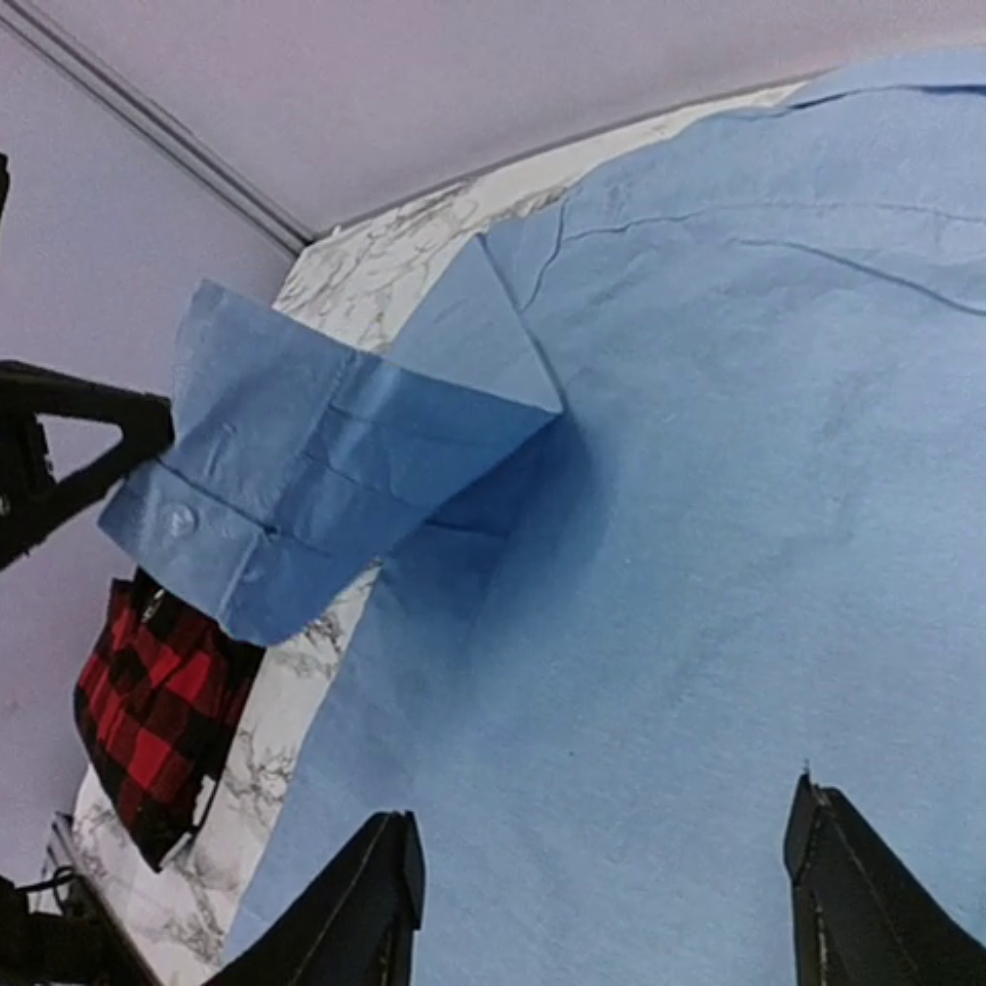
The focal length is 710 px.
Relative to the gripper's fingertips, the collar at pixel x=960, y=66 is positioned 8.2 in to the right, 6.4 in up and 12.2 in forward.
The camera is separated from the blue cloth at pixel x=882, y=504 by 9.9 in.
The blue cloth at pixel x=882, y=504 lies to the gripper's right.
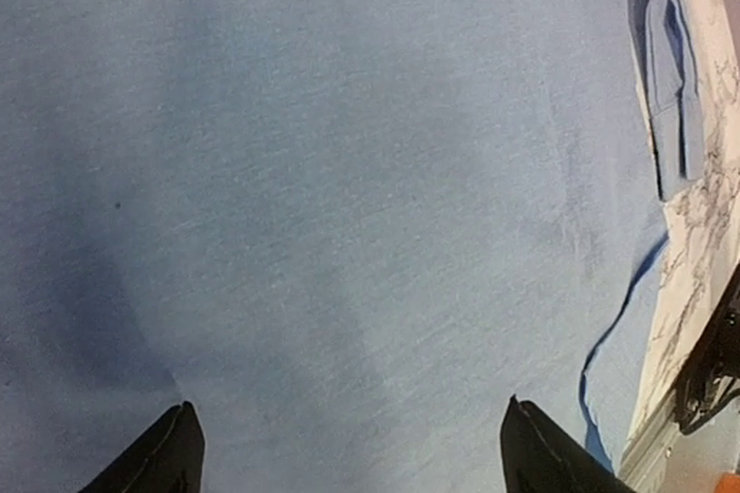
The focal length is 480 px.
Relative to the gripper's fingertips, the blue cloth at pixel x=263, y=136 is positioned 0.9 in to the left, 1.7 in up and 2.4 in forward.
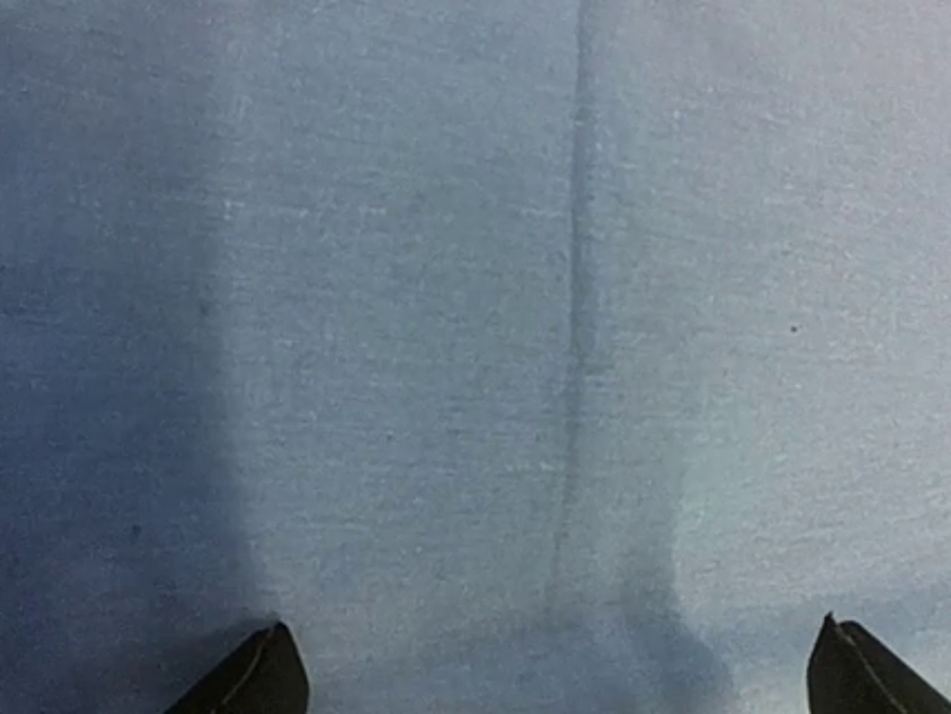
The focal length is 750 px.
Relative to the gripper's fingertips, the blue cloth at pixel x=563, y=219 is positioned 0.0 in to the right, 1.9 in up and 1.8 in forward.
